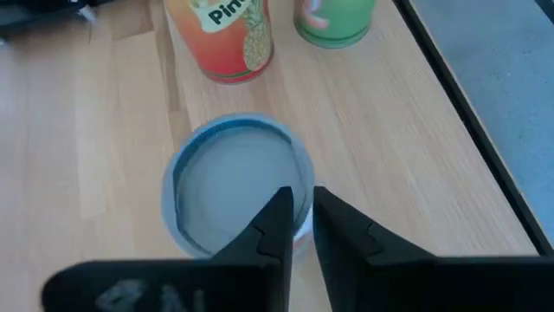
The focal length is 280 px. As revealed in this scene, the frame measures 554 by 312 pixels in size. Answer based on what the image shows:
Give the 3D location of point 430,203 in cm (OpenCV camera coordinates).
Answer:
(10.3, 3.3, 18.6)

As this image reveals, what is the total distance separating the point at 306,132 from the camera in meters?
0.21

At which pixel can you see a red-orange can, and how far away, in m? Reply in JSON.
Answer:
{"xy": [220, 35], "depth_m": 0.186}

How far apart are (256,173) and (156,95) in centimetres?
20.9

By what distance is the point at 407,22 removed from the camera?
24.0 centimetres

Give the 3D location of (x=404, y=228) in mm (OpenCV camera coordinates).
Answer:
(84, 49, 183)

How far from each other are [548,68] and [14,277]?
64.32 inches

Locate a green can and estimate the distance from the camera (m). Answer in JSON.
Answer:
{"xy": [337, 17], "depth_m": 0.211}

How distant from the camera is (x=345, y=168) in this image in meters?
0.20

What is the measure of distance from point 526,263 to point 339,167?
0.17 m

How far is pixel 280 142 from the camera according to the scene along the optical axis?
0.13 m

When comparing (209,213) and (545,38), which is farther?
(545,38)

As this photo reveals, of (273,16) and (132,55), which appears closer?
(273,16)

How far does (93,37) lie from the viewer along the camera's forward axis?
31.7 cm

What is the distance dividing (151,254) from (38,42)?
11.36 inches

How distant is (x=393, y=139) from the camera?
20.2cm

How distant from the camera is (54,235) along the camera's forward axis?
0.25 metres

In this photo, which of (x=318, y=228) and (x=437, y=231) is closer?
(x=318, y=228)

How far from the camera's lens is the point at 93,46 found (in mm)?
313
